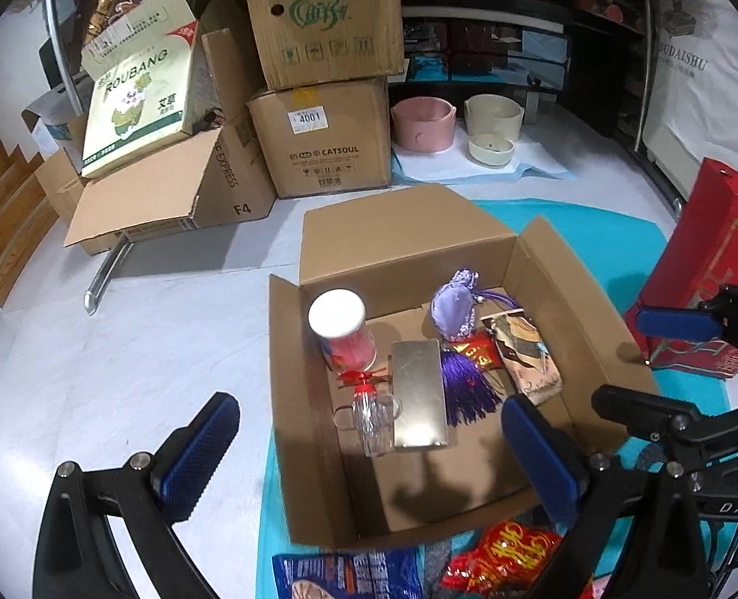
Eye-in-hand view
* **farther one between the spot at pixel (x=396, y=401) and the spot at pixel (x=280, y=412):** the spot at pixel (x=396, y=401)
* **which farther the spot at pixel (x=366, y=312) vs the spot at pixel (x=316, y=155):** the spot at pixel (x=316, y=155)
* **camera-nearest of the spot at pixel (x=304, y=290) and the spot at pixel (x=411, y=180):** the spot at pixel (x=304, y=290)
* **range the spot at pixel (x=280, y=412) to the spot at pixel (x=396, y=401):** 105 mm
